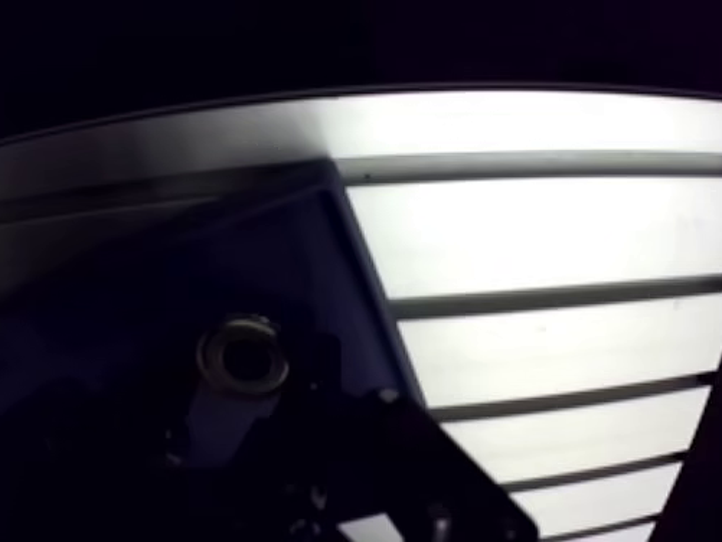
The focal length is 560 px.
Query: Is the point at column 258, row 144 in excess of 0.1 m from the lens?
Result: yes
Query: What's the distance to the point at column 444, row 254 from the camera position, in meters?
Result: ~0.183 m
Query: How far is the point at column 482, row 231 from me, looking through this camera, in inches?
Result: ~7.1 in
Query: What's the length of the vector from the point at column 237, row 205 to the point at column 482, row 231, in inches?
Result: ~3.2 in
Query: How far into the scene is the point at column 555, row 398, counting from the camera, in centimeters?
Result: ~21.8 cm
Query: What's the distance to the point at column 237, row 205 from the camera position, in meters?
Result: ~0.151 m
